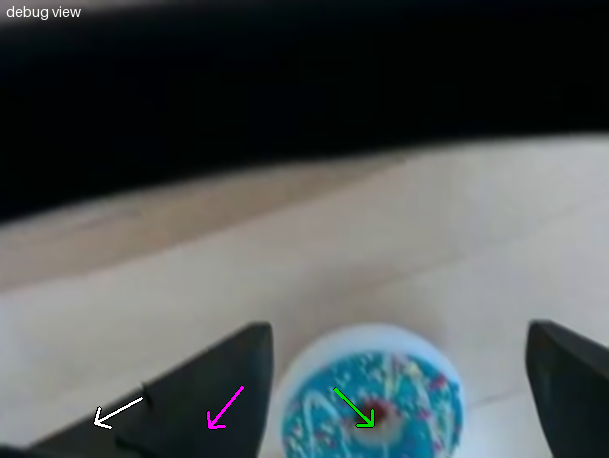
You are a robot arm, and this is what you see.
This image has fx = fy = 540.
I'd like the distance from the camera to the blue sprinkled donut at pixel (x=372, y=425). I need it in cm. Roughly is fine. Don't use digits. Twelve centimetres
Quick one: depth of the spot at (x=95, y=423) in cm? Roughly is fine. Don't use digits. Seven centimetres
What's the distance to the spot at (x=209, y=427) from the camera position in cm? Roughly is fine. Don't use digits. Seven centimetres
